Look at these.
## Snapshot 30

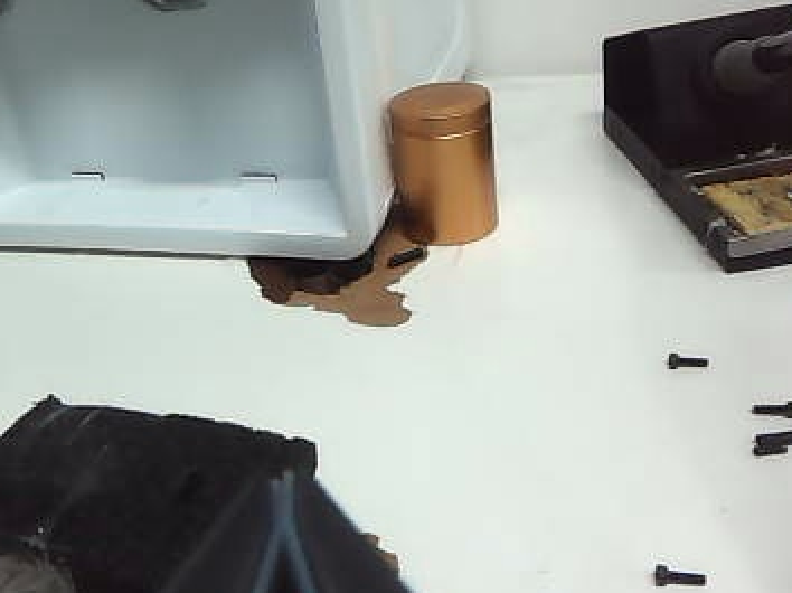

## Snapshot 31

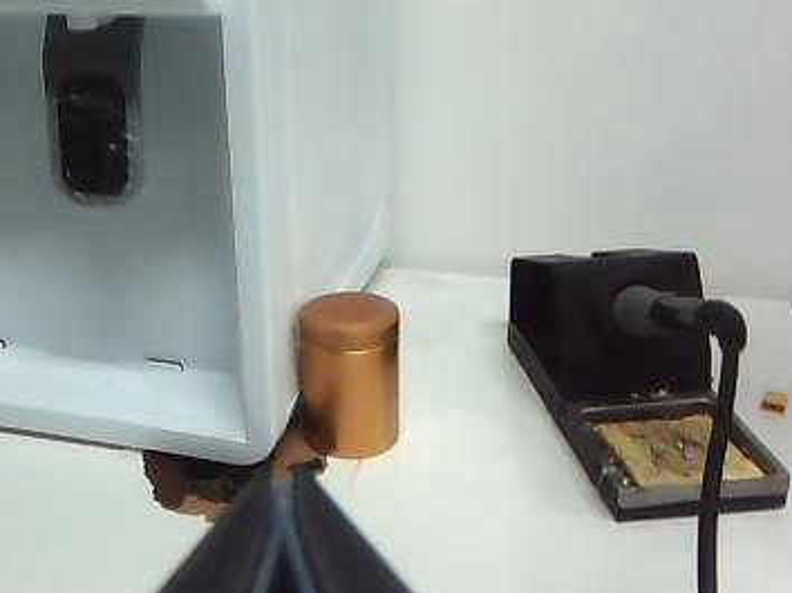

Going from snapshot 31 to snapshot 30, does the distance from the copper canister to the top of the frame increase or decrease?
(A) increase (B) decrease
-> B
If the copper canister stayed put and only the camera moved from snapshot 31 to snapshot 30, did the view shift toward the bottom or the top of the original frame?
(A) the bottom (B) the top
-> A
